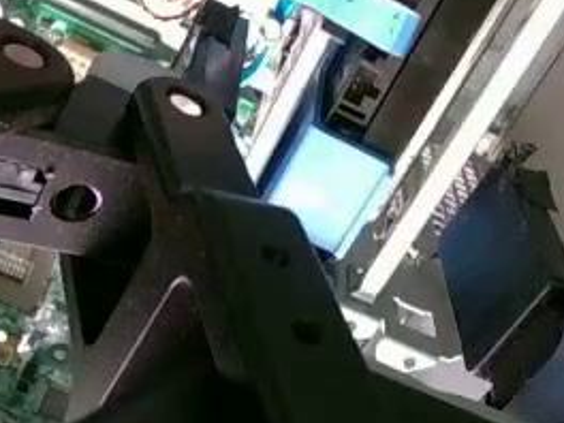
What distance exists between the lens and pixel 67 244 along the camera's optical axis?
0.344 feet

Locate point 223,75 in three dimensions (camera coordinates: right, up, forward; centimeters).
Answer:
(-0.9, 2.2, 13.4)

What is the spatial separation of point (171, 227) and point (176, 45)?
251 millimetres

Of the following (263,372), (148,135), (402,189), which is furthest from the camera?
(402,189)

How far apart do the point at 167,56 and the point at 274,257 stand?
25.6 cm

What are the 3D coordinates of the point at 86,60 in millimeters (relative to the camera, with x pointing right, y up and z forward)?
(-74, 58, 324)

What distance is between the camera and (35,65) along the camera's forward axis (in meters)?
0.10

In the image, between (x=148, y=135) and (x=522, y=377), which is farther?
(x=522, y=377)

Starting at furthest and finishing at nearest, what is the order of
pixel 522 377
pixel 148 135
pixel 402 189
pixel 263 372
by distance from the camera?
pixel 402 189 > pixel 522 377 > pixel 148 135 > pixel 263 372

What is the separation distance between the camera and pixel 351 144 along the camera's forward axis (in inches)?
7.36

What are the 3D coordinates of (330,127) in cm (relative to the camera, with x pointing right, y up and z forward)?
(1.1, 1.9, 18.9)

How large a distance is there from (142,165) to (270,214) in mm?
19

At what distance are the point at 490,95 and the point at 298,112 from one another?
43mm

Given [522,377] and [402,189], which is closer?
[522,377]

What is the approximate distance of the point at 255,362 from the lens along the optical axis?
75 millimetres

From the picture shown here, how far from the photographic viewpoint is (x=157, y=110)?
106 mm

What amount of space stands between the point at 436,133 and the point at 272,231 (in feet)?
0.36

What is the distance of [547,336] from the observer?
0.12 m

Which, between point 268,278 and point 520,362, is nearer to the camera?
point 268,278

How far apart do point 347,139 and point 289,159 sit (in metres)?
0.01

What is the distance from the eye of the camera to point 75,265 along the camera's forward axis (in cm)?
11.0

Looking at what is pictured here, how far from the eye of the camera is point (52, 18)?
32.4cm

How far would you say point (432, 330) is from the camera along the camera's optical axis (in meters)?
0.22
